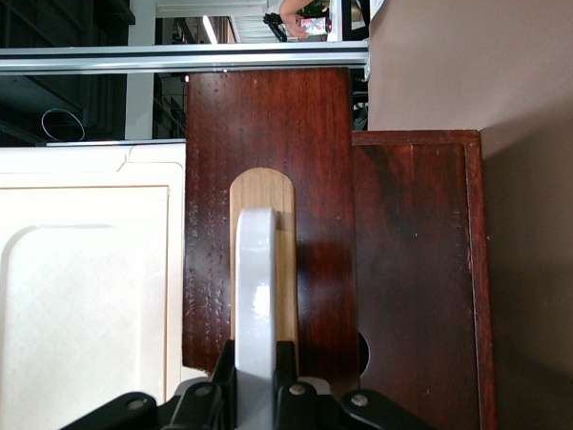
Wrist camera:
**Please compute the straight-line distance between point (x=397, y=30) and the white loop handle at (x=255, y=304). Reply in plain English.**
The direct distance between point (x=397, y=30) and the white loop handle at (x=255, y=304) works out to 523mm.

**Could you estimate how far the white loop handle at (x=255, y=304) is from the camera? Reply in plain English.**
The white loop handle at (x=255, y=304) is at a depth of 128mm.

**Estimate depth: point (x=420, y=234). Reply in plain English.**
Point (x=420, y=234) sits 279mm from the camera.

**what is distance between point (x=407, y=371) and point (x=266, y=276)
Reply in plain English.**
Taking depth into account, point (x=407, y=371) and point (x=266, y=276) are 194mm apart.

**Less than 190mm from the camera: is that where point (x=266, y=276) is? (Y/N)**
Y

